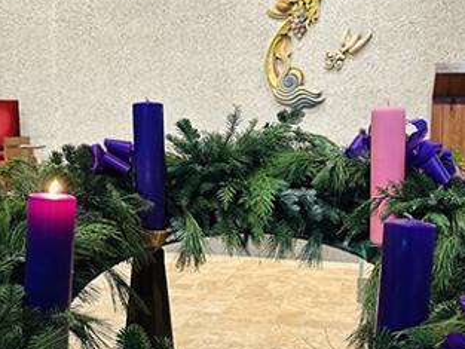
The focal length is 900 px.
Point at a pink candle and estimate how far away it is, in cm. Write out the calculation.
Position in the image: (385, 159)
Edges: (376, 244), (391, 107)
Apparent span = √((391 - 376)² + (244 - 107)²) = 138 px
Real span ≈ 33.1 cm
Distance = focal length · real span / apparent span = 900 · 33.1 / 138 = 215.9 cm
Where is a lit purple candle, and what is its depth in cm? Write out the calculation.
Position in the image: (49, 248)
Edges: (48, 309), (54, 180)
Apparent span = √((54 - 48)² + (309 - 180)²) = 129 px
Real span ≈ 25.4 cm
Distance = focal length · real span / apparent span = 900 · 25.4 / 129 = 177.2 cm
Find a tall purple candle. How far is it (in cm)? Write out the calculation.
Position in the image: (150, 161)
Edges: (146, 103), (153, 227)
Apparent span = √((153 - 146)² + (227 - 103)²) = 124 px
Real span ≈ 30.2 cm
Distance = focal length · real span / apparent span = 900 · 30.2 / 124 = 219.2 cm
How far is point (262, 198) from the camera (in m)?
2.205
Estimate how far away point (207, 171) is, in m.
2.263
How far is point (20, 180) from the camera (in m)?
2.156
